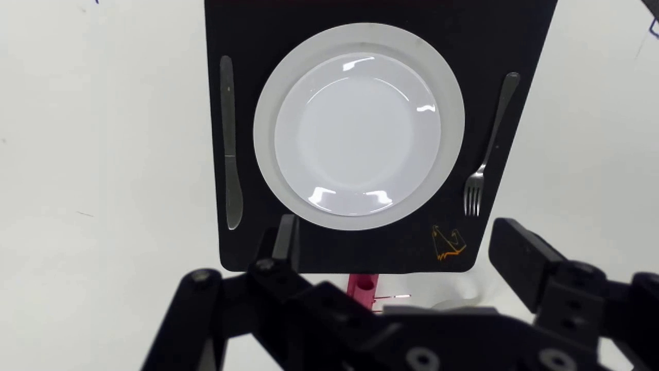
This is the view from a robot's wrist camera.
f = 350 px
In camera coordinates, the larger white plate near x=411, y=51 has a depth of 37 centimetres.
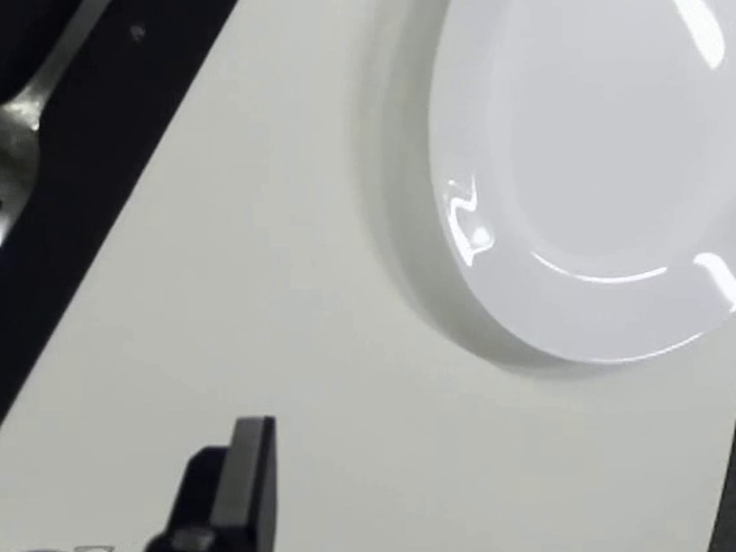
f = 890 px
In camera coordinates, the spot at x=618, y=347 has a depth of 35 centimetres.
